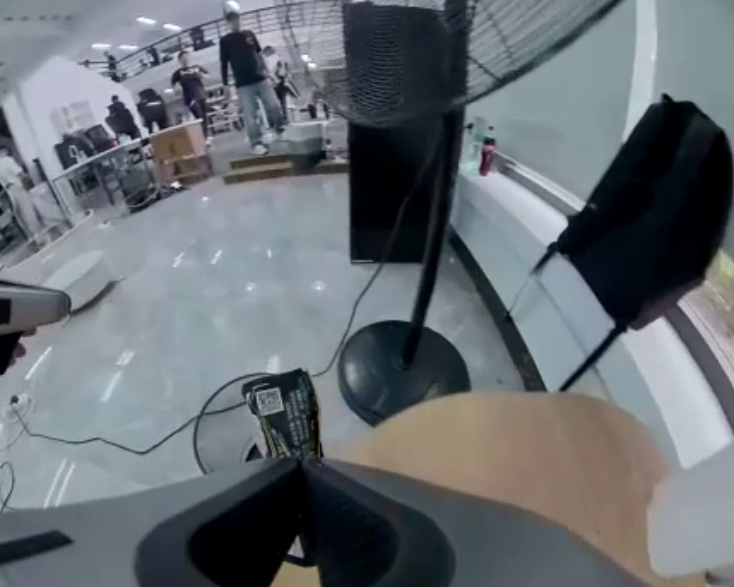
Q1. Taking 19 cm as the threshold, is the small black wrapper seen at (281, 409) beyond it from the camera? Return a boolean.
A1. false

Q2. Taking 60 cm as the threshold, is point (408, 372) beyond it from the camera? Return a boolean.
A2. true

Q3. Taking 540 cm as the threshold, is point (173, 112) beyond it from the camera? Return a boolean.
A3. false

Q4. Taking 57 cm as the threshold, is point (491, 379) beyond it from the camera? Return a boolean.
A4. true

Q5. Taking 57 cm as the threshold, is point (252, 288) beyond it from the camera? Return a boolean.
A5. true

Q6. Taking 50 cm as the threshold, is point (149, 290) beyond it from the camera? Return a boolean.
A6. true

